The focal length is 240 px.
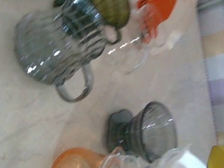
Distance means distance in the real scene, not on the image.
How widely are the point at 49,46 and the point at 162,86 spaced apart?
37.7 cm

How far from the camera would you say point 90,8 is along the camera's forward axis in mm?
310

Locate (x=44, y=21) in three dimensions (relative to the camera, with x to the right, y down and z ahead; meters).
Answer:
(-0.078, -0.072, 0.265)

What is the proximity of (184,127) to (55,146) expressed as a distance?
404mm

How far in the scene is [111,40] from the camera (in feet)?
1.293

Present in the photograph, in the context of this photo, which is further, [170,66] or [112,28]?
[170,66]

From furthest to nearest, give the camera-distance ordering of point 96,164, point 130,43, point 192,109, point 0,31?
point 192,109
point 130,43
point 96,164
point 0,31

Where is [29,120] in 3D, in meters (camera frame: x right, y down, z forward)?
(-0.110, 0.048, 0.308)

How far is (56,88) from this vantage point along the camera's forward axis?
34.4 cm

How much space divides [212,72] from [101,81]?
0.584 m

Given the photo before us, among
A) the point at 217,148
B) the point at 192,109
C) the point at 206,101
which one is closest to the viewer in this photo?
the point at 217,148

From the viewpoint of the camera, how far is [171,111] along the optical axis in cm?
59.8

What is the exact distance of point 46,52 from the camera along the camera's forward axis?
280 mm

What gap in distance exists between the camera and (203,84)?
795 millimetres

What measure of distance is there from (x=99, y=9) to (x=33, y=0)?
0.106m

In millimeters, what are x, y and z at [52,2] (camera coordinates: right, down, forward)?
(-98, -135, 374)

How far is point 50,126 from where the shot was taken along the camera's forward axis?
33.1 centimetres

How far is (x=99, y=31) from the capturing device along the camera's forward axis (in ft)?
0.999

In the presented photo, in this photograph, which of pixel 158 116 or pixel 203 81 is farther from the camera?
pixel 203 81

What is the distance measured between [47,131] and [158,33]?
0.318 m

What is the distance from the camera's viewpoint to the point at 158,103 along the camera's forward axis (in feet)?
1.322

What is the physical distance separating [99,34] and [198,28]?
667 mm
